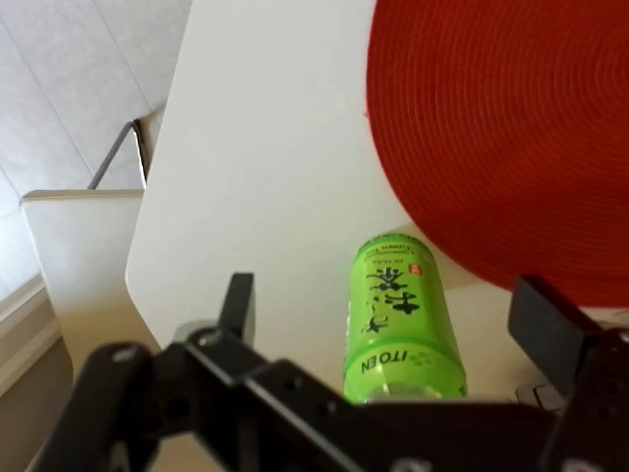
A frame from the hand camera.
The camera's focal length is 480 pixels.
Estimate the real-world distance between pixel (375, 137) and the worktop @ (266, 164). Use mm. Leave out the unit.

86

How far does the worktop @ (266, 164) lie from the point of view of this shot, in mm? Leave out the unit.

374

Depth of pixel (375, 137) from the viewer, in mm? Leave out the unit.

352

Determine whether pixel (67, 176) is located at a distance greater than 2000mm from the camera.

No.

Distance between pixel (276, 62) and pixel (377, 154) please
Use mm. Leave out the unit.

98

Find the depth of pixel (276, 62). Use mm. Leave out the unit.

343

